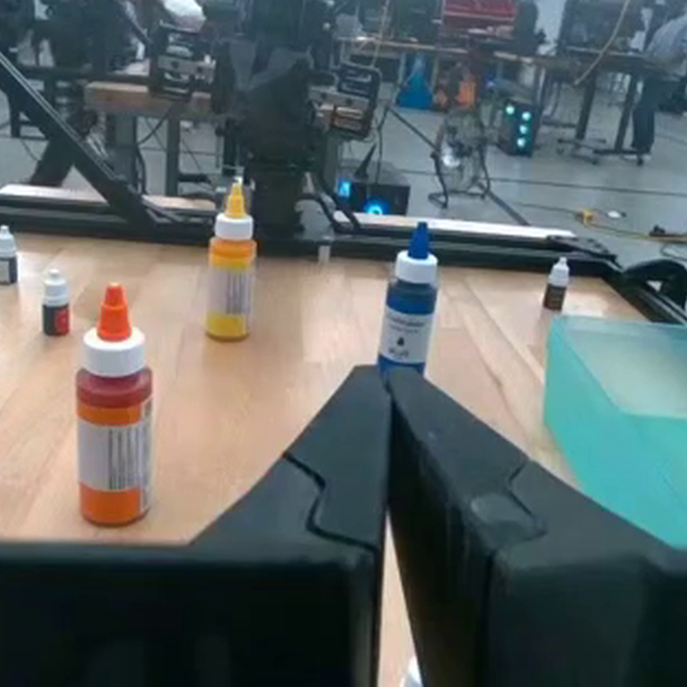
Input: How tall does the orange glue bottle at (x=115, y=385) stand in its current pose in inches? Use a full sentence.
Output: The orange glue bottle at (x=115, y=385) rises 4.0 inches from the table.
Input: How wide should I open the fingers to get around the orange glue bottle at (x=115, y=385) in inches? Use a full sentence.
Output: Measured across, the orange glue bottle at (x=115, y=385) comes to 1.3 inches.
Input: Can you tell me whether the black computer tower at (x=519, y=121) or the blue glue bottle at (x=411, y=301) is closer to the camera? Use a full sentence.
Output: Out of the black computer tower at (x=519, y=121) and the blue glue bottle at (x=411, y=301), closest to the camera is the blue glue bottle.
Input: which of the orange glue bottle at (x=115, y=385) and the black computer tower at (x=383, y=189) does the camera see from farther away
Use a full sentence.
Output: Between the orange glue bottle at (x=115, y=385) and the black computer tower at (x=383, y=189), the greater distance from the camera belongs to the black computer tower.
